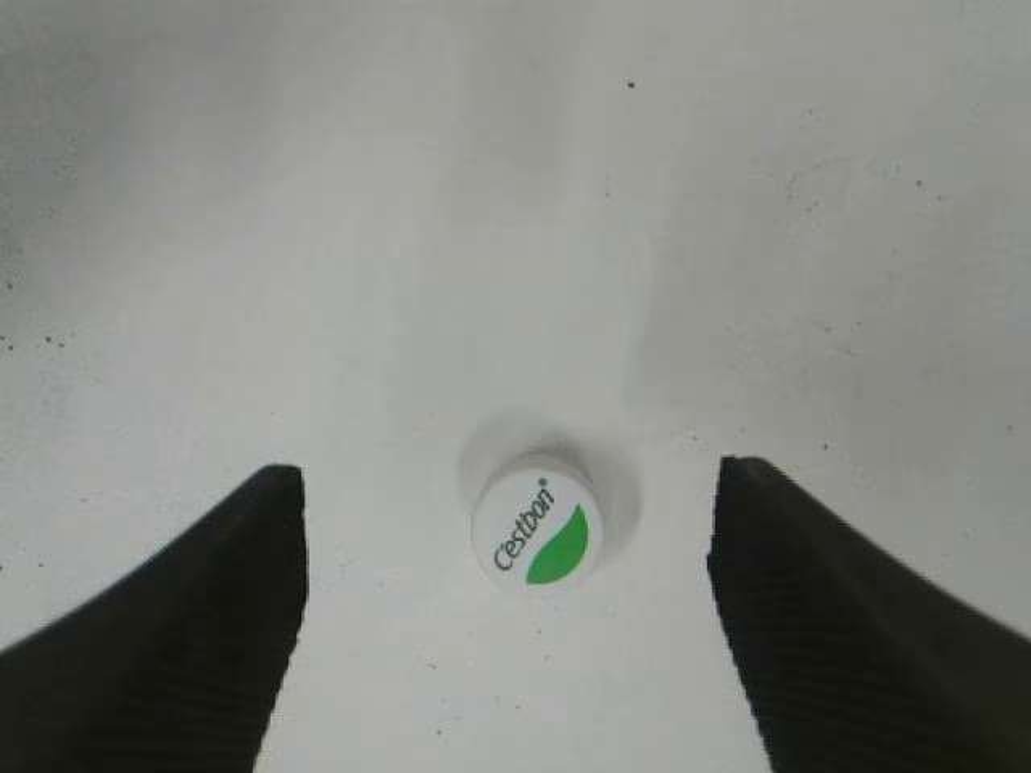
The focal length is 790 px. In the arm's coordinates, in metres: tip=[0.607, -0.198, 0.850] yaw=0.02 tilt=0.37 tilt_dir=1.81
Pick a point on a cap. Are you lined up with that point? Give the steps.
Cap: at (506, 540)
Where the gripper would land: (527, 450)
Offset right in the image ≈ -0.004 m
Offset up in the image ≈ -0.020 m
Image right, in the arm's axes = (cos(yaw), sin(yaw)) = (cos(0.02), sin(0.02)) = (1.000, 0.020)
Image up, in the arm's axes = (-sin(yaw), cos(yaw)) = (-0.020, 1.000)
Move = offset right · image right + offset up · image up = -0.004 · (1.000, 0.020) + (-0.020) · (-0.020, 1.000) = (-0.004, -0.020) m
Target = tip + move = (0.607, -0.198) + (-0.004, -0.020) = (0.603, -0.218) m
Length of the move = √((-0.004)² + (-0.020)²) = 0.02040 m
Lined up (within 0.02 m)? 0.02040 ≥ 0.02, so no
